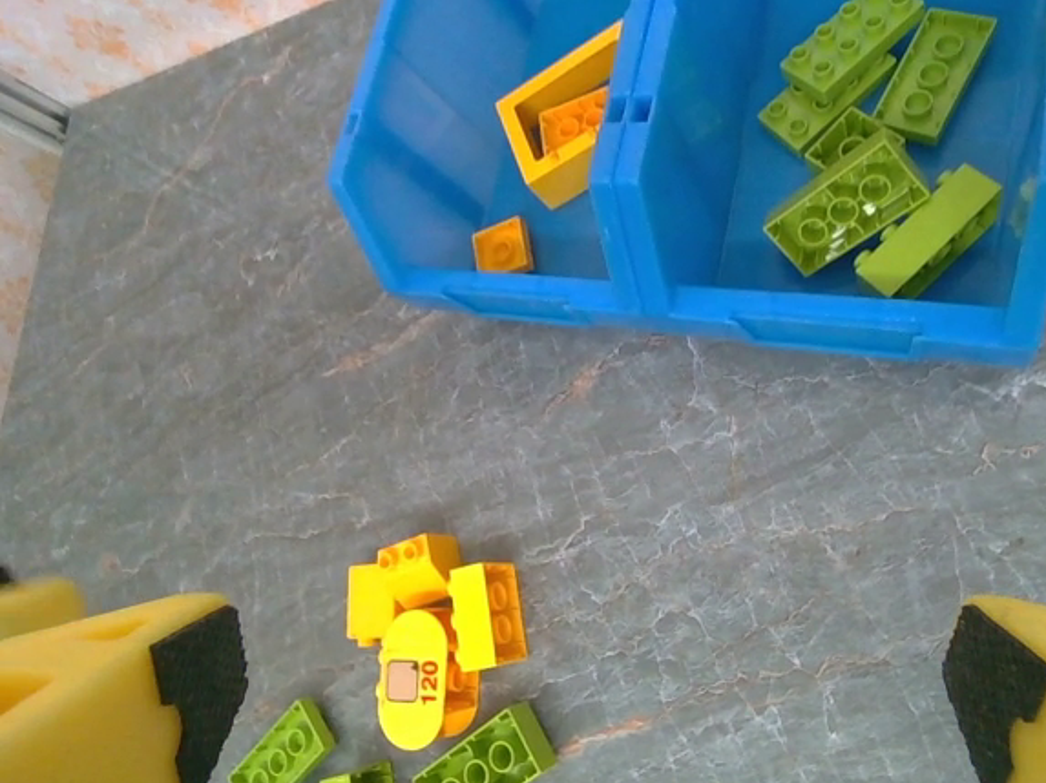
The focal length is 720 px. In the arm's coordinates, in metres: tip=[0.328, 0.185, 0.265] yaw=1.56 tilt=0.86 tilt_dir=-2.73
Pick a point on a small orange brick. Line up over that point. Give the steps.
Small orange brick: pixel (502, 247)
Where the gripper would land: (839, 599)
Offset right in the image ≈ -0.162 m
Offset up in the image ≈ 0.191 m
Image right, in the arm's axes = (cos(yaw), sin(yaw)) = (cos(1.56), sin(1.56)) = (0.011, 1.000)
Image up, in the arm's axes = (-sin(yaw), cos(yaw)) = (-1.000, 0.011)
Move = offset right × image right + offset up × image up = -0.162 × (0.011, 1.000) + 0.191 × (-1.000, 0.011) = (-0.193, -0.160) m
Target = tip + move = (0.328, 0.185) + (-0.193, -0.160) = (0.135, 0.025) m
Length of the move = √((-0.193)² + (-0.160)²) = 0.251 m
Lined up before the move (within 0.02 m)? 0.251 ≥ 0.02, so no
